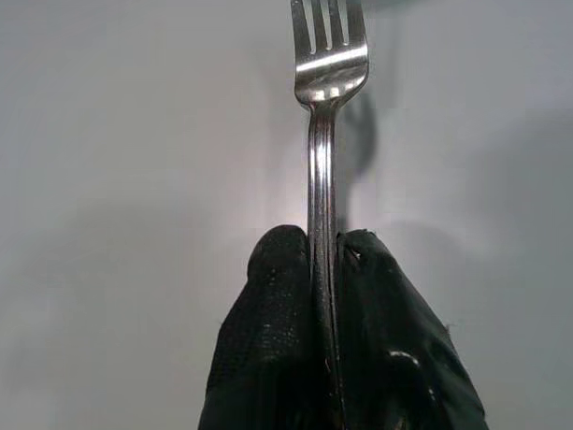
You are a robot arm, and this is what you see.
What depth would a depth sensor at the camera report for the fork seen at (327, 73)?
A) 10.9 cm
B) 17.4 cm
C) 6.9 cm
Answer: A
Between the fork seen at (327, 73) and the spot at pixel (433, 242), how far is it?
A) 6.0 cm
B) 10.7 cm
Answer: A
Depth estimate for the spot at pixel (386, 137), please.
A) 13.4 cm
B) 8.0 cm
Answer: A
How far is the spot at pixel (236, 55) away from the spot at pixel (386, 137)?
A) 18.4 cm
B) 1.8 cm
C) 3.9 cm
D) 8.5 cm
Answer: D
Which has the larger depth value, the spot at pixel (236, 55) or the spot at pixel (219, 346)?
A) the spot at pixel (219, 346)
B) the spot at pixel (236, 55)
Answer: B
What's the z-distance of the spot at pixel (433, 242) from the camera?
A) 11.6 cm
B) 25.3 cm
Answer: A
